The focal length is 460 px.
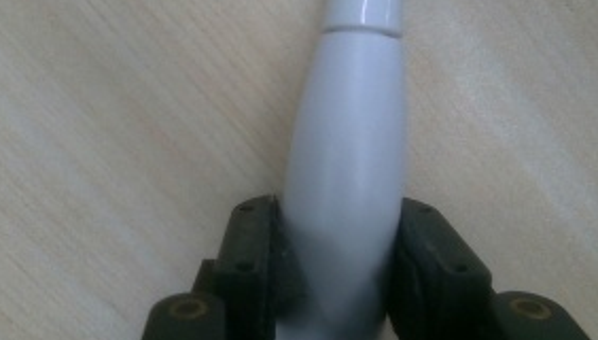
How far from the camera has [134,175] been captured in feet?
0.360

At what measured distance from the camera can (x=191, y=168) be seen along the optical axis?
110 millimetres

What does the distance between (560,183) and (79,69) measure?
0.384ft

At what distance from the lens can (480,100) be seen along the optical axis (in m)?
0.109

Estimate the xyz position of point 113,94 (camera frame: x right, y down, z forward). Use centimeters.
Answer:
(-4.3, -1.7, 10.7)

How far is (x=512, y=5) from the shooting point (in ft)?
0.350

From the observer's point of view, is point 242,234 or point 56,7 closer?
point 242,234

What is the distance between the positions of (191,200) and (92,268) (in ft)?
0.102

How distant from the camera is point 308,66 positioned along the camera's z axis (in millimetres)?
103

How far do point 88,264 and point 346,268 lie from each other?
68 mm

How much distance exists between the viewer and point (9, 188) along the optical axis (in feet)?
0.358

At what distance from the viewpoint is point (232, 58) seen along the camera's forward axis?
0.349 feet

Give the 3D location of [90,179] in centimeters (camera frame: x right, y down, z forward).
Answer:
(-5.0, 0.2, 10.9)

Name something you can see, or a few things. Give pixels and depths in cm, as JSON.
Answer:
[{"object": "white electric toothbrush", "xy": [346, 192], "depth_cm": 8.2}, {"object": "light wooden table", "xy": [30, 107], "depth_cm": 10.7}]

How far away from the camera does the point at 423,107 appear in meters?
0.109

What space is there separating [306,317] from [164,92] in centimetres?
6.0

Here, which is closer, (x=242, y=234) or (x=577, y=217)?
(x=242, y=234)

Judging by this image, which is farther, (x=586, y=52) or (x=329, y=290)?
(x=586, y=52)
